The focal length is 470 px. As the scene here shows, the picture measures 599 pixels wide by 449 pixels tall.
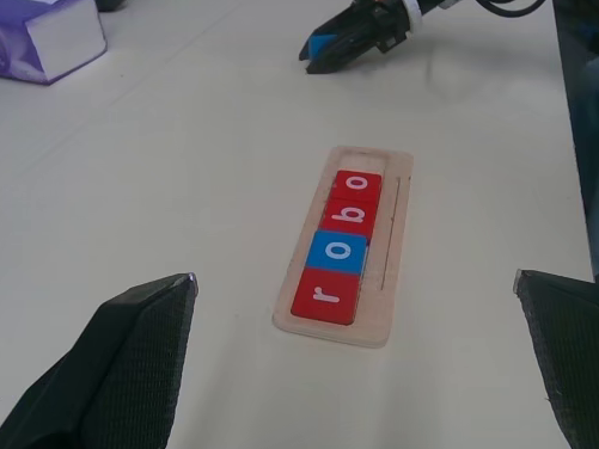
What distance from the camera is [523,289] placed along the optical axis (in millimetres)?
100

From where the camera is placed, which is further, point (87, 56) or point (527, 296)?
point (87, 56)

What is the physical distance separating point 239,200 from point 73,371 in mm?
221

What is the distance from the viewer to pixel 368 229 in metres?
0.25

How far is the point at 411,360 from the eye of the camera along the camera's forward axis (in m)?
0.20

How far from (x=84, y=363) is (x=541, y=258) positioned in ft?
0.78

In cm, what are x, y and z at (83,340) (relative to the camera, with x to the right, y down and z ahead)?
(-3.2, 1.7, 6.9)

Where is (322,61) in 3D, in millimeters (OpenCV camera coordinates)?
(19, -136, 400)

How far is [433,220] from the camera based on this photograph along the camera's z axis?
0.27 metres

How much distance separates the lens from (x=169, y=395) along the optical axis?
0.09 m

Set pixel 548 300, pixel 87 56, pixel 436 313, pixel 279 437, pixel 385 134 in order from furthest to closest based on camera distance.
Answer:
1. pixel 87 56
2. pixel 385 134
3. pixel 436 313
4. pixel 279 437
5. pixel 548 300

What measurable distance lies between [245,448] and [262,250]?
0.347ft

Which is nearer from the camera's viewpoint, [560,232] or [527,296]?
[527,296]

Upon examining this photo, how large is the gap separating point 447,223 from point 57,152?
259 millimetres

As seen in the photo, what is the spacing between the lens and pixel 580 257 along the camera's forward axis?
0.798 ft

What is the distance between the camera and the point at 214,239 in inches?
10.13

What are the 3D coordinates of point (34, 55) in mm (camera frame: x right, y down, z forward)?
(-209, -134, 382)

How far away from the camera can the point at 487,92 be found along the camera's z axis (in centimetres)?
38.0

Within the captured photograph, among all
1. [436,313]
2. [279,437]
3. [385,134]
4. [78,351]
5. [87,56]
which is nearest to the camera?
[78,351]

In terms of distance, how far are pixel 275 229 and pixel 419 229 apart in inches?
3.13

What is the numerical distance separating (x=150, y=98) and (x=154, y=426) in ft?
1.14

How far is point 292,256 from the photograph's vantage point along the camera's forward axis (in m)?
0.25

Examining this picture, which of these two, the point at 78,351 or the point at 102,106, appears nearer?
the point at 78,351
